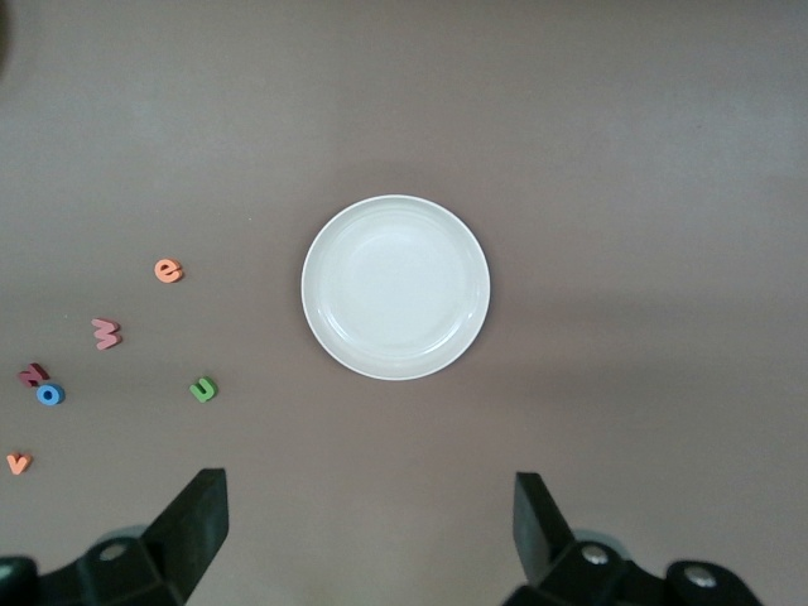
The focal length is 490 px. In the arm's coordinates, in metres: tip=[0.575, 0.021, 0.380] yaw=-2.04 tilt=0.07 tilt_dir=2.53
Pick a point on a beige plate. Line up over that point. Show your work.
Beige plate: at (395, 285)
Going straight down, the gripper lands at: (397, 294)
Error right in the image ≈ -0.002 m
Error up in the image ≈ 0.010 m
Image right, in the arm's axes = (cos(yaw), sin(yaw)) = (cos(-2.04), sin(-2.04)) = (-0.452, -0.892)
Image up, in the arm's axes = (-sin(yaw), cos(yaw)) = (0.892, -0.452)
Move = error right * image right + error up * image up = -0.002 * (-0.452, -0.892) + 0.010 * (0.892, -0.452) = (0.010, -0.003) m
Target = tip + move = (0.575, 0.021) + (0.010, -0.003) = (0.585, 0.018) m
Distance to move = sqrt(0.010^2 + (-0.003)^2) = 0.010 m
Lined up to begin with (within 0.02 m)? 0.010 < 0.02, so yes
